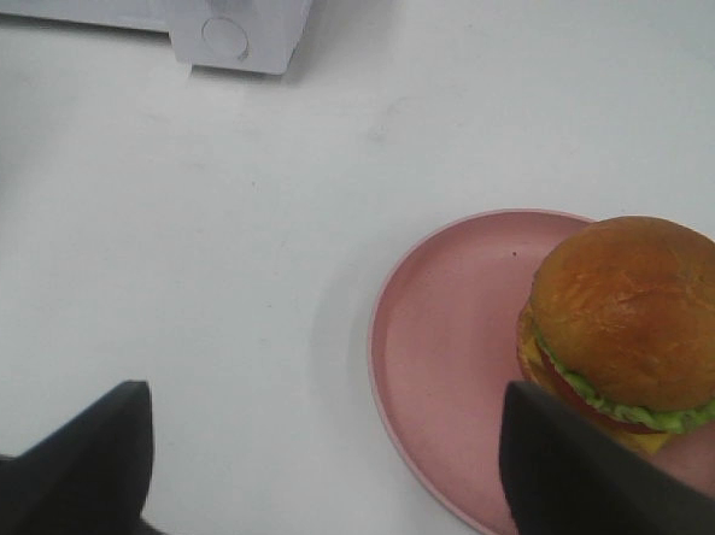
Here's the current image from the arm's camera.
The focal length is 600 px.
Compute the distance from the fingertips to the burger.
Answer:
approximately 20.7 cm
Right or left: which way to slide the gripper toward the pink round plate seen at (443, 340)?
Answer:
right
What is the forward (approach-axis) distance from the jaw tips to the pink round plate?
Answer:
approximately 22.9 cm
